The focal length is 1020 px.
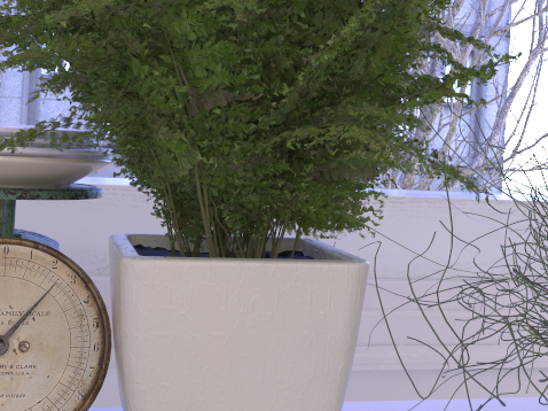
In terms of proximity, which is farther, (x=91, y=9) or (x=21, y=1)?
(x=21, y=1)

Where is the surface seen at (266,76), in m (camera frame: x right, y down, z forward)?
(0.00, -0.09, 0.67)

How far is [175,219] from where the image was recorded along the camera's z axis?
0.69 metres

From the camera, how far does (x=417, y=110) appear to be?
15.8 feet

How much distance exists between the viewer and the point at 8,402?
2.47 feet

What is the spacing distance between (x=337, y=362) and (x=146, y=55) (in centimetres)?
23

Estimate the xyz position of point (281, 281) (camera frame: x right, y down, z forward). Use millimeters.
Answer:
(5, 49, 662)

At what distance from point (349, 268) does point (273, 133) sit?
0.10 meters

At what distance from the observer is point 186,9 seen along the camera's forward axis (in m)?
0.62

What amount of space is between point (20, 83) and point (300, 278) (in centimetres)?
396

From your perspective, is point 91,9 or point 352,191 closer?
point 91,9

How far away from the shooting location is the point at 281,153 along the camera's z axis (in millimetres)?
703

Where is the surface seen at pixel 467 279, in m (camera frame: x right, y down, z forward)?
(0.26, 0.10, 1.37)

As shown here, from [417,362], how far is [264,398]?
663mm

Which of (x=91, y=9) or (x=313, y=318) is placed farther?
(x=313, y=318)

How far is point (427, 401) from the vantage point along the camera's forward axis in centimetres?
102

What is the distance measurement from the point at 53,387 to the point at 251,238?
0.18 m

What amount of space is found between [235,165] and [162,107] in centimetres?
7

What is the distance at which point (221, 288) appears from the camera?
65 centimetres

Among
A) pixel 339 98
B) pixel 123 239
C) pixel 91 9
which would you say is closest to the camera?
pixel 91 9

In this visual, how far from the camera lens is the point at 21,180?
76 centimetres

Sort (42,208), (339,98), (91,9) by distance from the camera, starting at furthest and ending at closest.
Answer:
(42,208), (339,98), (91,9)

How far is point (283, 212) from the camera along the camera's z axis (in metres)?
0.70
